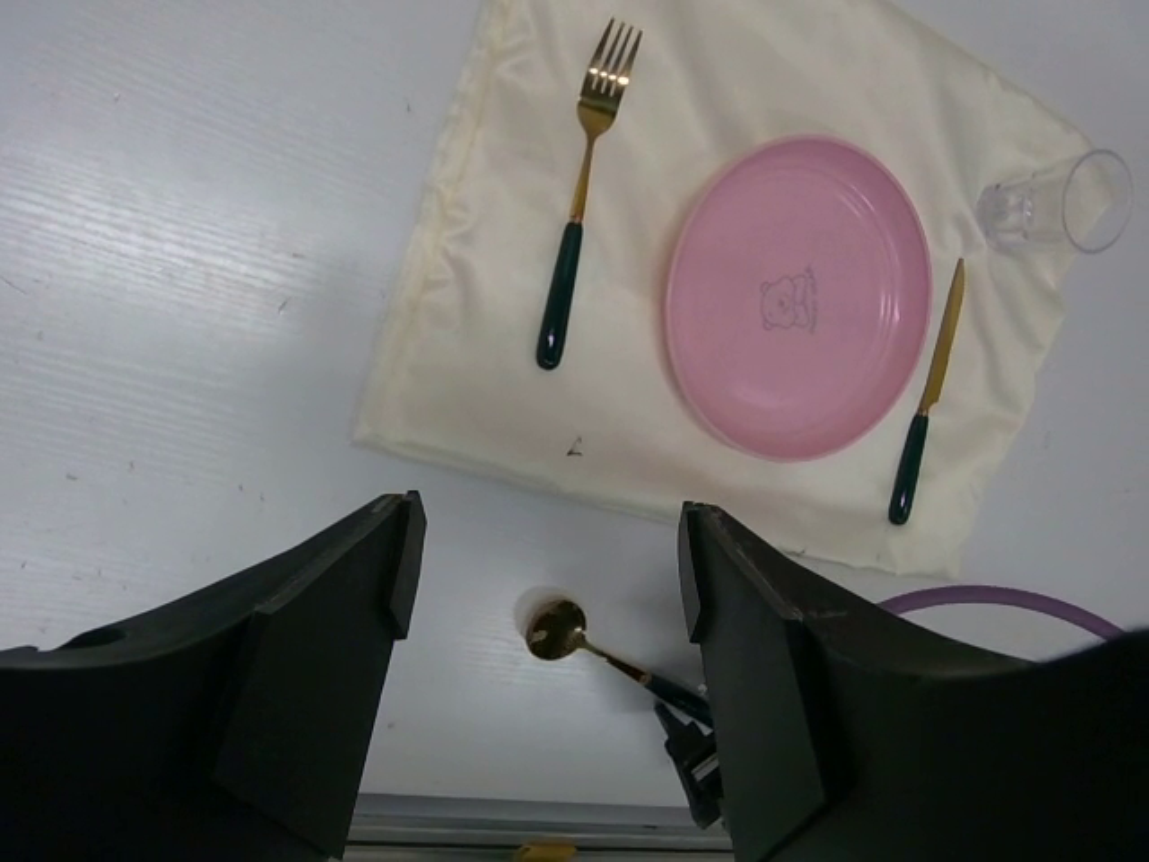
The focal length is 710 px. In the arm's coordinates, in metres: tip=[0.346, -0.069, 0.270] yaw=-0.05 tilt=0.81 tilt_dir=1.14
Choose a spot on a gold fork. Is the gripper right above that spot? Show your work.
Gold fork: at (607, 72)
Spot straight below the gripper: (399, 402)
Offset right in the picture ≈ 0.117 m
Offset up in the picture ≈ 0.182 m
Picture right, in the arm's axes = (cos(yaw), sin(yaw)) = (cos(-0.05), sin(-0.05)) = (0.999, -0.050)
Picture up, in the arm's axes = (-sin(yaw), cos(yaw)) = (0.050, 0.999)
Move = offset right × picture right + offset up × picture up = 0.117 × (0.999, -0.050) + 0.182 × (0.050, 0.999) = (0.126, 0.176) m
New position = tip + move = (0.346, -0.069) + (0.126, 0.176) = (0.472, 0.107) m
Distance to move = √(0.126² + 0.176²) = 0.216 m
Lined up (within 0.02 m)? 0.216 ≥ 0.02, so no
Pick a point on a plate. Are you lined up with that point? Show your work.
Plate: at (799, 291)
Spot straight below the gripper: (399, 402)
Offset right in the picture ≈ 0.254 m
Offset up in the picture ≈ 0.065 m
Picture right, in the arm's axes = (cos(yaw), sin(yaw)) = (cos(-0.05), sin(-0.05)) = (0.999, -0.050)
Picture up, in the arm's axes = (-sin(yaw), cos(yaw)) = (0.050, 0.999)
Move = offset right × picture right + offset up × picture up = 0.254 × (0.999, -0.050) + 0.065 × (0.050, 0.999) = (0.257, 0.052) m
New position = tip + move = (0.346, -0.069) + (0.257, 0.052) = (0.603, -0.017) m
Distance to move = √(0.257² + 0.052²) = 0.262 m
Lined up (within 0.02 m)? 0.262 ≥ 0.02, so no
